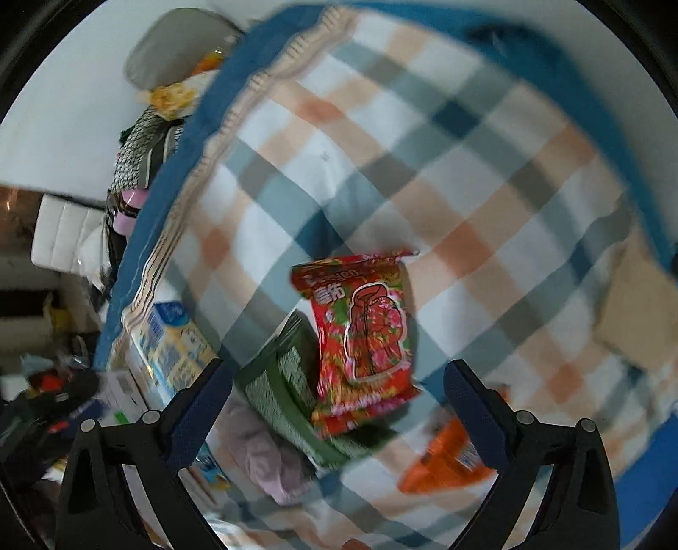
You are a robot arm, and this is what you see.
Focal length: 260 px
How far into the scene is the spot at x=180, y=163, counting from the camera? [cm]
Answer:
22.4
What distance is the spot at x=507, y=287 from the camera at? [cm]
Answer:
14.2
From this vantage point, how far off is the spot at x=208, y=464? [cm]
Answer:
21.6
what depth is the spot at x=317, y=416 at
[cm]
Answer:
14.0
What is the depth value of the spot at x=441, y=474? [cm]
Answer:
11.8
